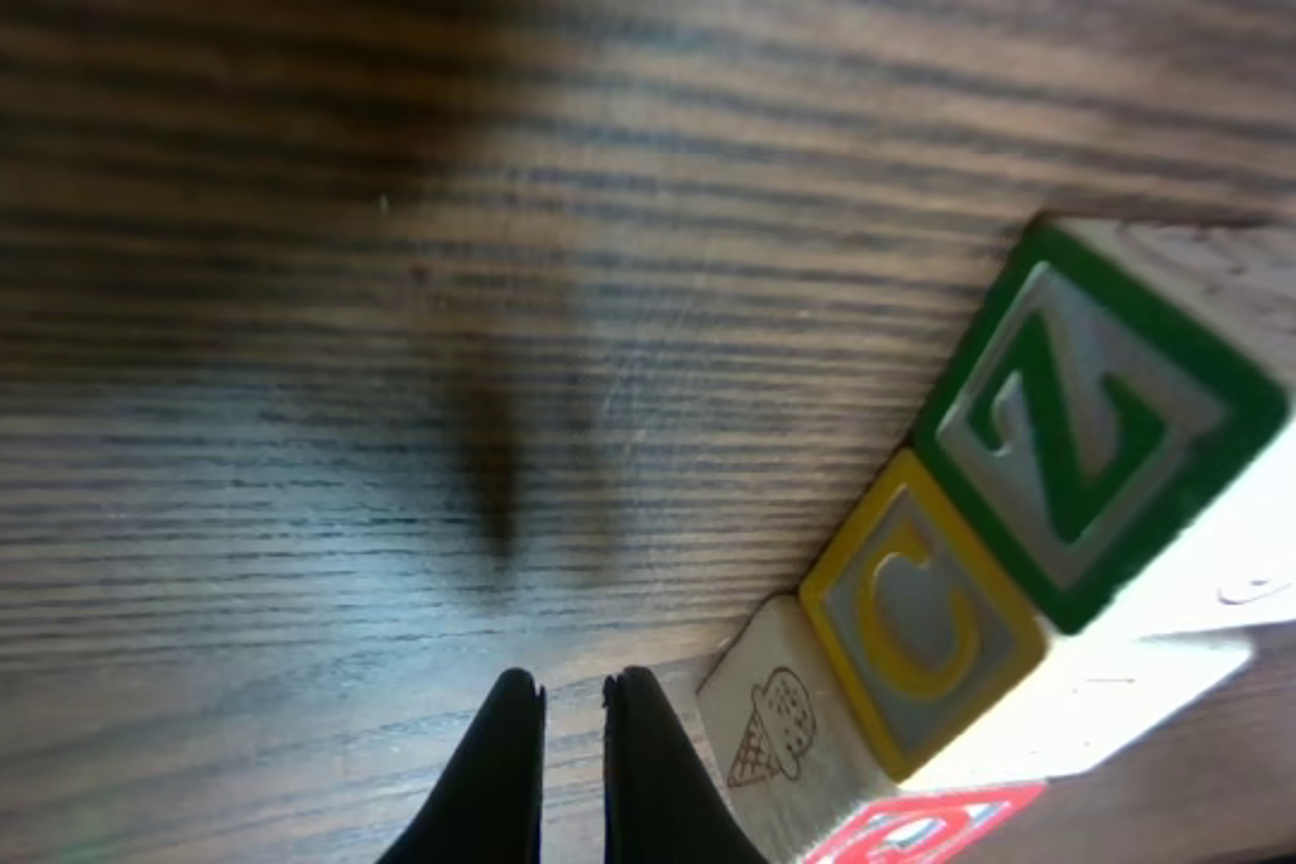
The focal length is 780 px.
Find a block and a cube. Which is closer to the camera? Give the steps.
Block: pixel (1124, 428), depth ≈ 6.7 cm
Cube: pixel (819, 807), depth ≈ 9.8 cm
Comparison: 6.7 < 9.8
Closer to the camera: block
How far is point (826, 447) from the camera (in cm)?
9.2
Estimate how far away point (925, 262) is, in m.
0.08
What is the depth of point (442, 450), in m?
0.08
